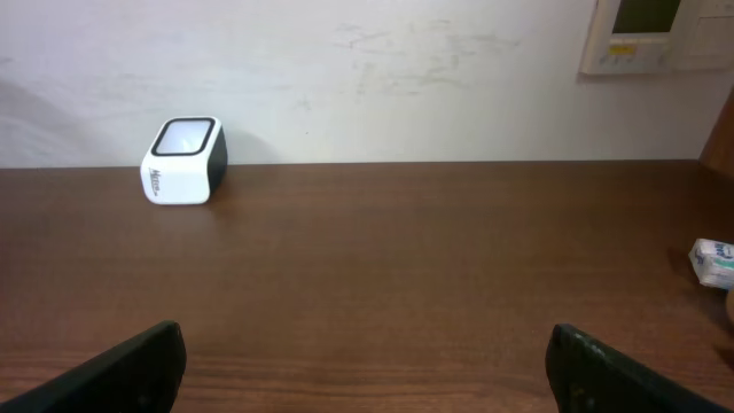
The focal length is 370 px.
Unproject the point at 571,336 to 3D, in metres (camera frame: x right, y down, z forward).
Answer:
(0.048, 0.030, 0.085)

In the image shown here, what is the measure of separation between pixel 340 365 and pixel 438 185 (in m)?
0.34

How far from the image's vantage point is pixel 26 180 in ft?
1.95

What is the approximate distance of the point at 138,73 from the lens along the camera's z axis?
565 millimetres

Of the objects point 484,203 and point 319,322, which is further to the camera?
point 484,203

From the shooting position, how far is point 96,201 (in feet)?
1.73

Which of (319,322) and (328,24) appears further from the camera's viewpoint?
(328,24)

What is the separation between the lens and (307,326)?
12.62 inches

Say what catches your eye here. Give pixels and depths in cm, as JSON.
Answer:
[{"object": "wall panel", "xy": [648, 33], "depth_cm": 52.8}]

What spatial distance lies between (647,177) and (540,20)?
0.30m

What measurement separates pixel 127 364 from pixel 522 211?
0.49 meters

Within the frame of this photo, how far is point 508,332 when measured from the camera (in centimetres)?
31.4

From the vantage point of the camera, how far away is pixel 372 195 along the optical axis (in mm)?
533

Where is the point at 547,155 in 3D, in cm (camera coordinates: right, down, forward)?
(31.4, -8.5, 63.1)

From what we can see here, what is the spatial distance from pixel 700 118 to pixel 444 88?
16.71 inches

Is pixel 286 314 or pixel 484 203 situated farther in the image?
pixel 484 203

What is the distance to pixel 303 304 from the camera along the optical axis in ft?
1.13

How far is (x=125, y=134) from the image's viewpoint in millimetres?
613
